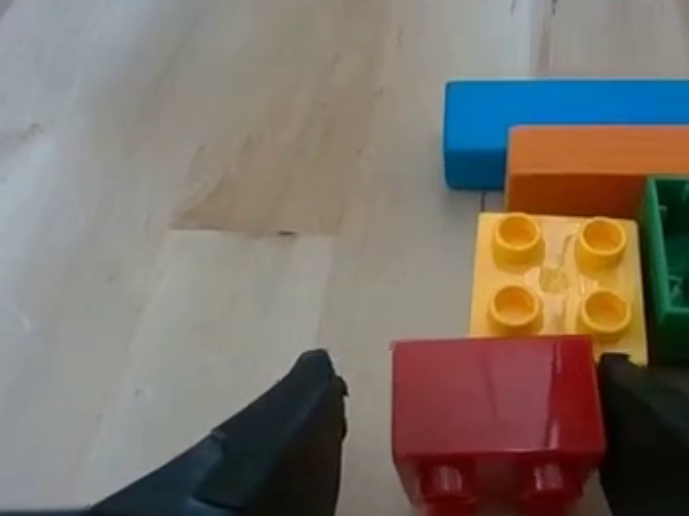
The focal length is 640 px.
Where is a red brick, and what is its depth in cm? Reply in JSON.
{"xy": [495, 424], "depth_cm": 9.0}
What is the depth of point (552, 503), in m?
0.10
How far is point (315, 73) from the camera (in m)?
0.19
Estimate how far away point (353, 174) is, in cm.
16.5
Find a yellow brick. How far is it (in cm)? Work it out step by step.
Pixel: (560, 280)
Edge pixels: (474, 278), (641, 290)
Size in pixels = √((641 - 474)² + (290 - 278)²) = 167 px
Real size ≈ 3.1 cm
Distance from the camera = focal length × real size / size in pixels = 640 × 3.1 / 167 = 11.9 cm
